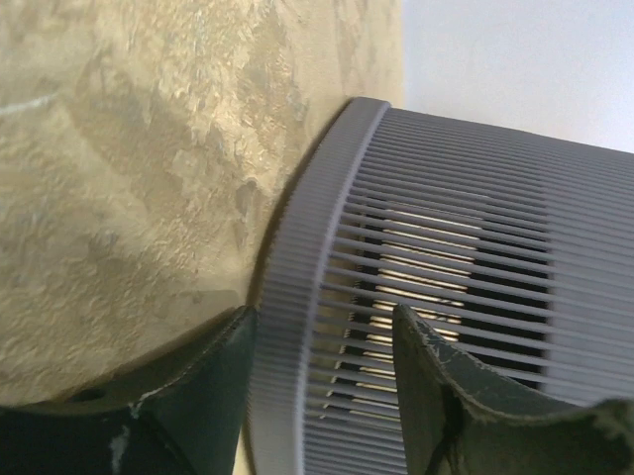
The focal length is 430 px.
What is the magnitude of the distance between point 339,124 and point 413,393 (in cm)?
13.5

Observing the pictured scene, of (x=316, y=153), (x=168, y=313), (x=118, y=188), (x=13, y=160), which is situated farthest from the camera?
(x=316, y=153)

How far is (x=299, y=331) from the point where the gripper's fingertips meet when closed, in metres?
0.013

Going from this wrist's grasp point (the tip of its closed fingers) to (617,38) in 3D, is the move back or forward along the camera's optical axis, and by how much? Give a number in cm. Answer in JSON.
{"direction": "forward", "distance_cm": 26.2}

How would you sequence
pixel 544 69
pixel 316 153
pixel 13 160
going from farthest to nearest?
pixel 544 69 → pixel 316 153 → pixel 13 160

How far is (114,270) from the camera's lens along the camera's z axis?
0.086 meters

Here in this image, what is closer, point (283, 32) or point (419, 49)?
point (283, 32)

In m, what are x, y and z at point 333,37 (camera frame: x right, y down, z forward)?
(0.008, -0.094, 0.200)

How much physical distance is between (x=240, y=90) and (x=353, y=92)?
0.477 feet

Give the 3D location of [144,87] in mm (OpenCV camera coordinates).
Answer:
(-34, -29, 86)

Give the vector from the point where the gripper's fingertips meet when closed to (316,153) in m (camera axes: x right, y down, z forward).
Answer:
(-0.003, -0.063, 0.042)

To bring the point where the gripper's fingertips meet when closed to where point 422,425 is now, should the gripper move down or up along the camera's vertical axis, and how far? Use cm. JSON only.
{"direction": "down", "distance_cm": 1.9}

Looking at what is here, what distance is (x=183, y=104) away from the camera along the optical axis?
9.9cm

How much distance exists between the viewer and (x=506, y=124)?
60.9 cm

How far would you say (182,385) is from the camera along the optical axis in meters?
0.082

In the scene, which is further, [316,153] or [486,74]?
[486,74]

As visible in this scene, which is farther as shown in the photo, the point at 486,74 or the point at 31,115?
the point at 486,74

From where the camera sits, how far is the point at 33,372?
7.2 centimetres

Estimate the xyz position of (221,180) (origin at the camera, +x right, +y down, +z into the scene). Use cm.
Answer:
(-2.6, -1.6, 12.1)

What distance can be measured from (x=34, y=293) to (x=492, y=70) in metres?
0.545

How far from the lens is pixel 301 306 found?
6.02 inches

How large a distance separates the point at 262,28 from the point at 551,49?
441 mm

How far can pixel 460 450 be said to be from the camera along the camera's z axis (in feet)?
0.231

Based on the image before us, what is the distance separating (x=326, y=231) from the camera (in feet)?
0.530

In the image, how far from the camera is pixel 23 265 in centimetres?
6.8

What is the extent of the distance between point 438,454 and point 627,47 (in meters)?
0.510

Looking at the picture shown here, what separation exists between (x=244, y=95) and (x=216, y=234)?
41 mm
